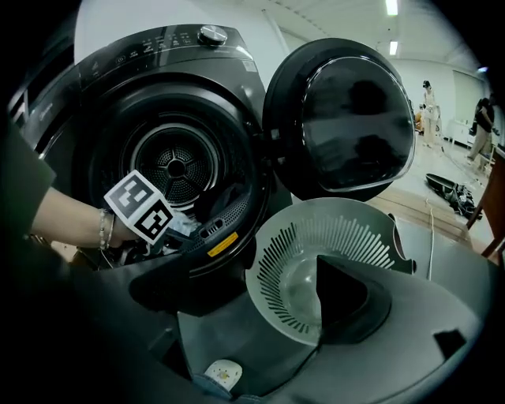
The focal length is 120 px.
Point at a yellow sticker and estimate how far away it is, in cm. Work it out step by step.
Position in the image: (222, 245)
Endpoints: (209, 256), (237, 234)
Apparent size = √((237 − 209)² + (256 − 234)²) = 36 px
Physical size ≈ 10.3 cm
Depth = focal length × physical size ÷ apparent size = 120 × 10.3 ÷ 36 = 34.3 cm
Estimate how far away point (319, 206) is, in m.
0.32
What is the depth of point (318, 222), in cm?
35.7
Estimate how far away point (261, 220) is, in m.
0.36
